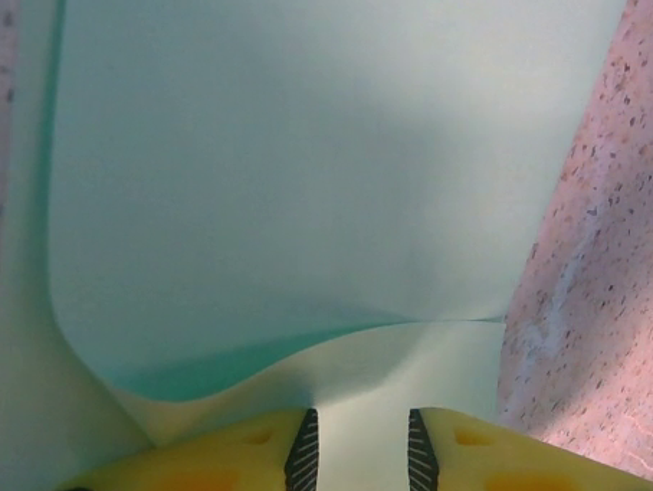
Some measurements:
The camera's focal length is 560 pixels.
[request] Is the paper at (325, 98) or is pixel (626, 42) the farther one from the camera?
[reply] pixel (626, 42)
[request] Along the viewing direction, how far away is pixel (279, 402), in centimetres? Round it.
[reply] 9
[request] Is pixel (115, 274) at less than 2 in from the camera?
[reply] No
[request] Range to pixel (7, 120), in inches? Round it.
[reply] 2
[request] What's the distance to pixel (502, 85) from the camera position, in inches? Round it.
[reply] 4
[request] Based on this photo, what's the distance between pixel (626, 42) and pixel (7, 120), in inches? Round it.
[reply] 4
